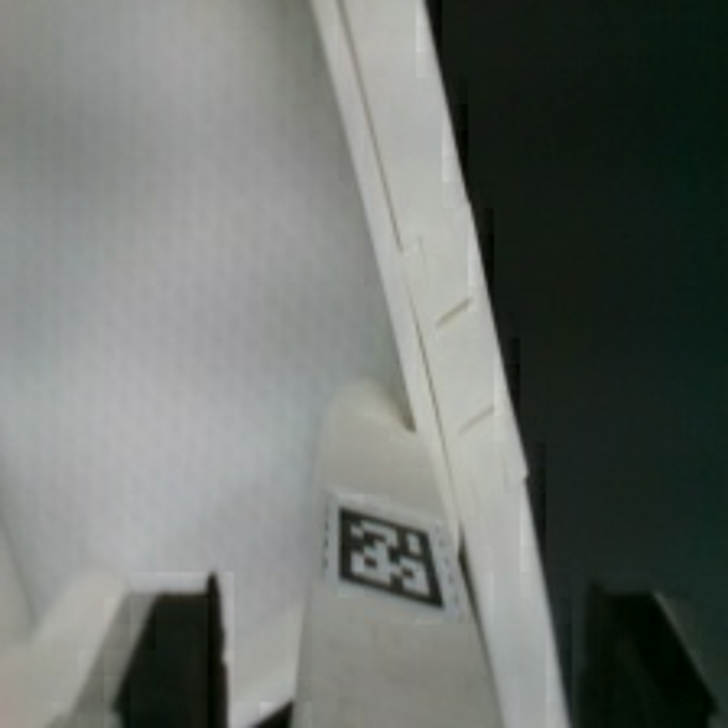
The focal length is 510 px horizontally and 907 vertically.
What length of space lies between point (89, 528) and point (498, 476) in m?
0.141

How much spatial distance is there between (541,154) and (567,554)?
8.4 centimetres

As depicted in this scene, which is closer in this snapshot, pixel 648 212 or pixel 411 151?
pixel 411 151

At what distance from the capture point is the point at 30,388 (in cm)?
17.5

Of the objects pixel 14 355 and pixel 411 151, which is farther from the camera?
pixel 14 355

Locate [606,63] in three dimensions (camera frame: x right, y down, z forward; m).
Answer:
(0.079, -0.056, 0.173)

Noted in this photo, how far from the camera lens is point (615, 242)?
18.0 centimetres

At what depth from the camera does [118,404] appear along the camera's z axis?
177mm

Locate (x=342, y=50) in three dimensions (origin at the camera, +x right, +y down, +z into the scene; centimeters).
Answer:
(-0.7, -4.8, 14.2)

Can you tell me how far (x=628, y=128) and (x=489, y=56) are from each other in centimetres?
5.0

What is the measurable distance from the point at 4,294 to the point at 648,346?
22.2 centimetres

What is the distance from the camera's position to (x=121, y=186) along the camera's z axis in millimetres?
168

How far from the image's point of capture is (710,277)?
7.20 inches

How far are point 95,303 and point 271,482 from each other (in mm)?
67

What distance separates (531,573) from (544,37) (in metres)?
0.099

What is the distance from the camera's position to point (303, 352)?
17.7 cm

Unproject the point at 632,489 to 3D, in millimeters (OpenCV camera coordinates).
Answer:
(97, 27, 191)

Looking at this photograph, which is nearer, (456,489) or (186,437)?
(456,489)

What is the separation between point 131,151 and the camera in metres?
0.167

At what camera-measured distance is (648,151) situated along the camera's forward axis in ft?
0.580

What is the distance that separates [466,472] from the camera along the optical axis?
0.157m
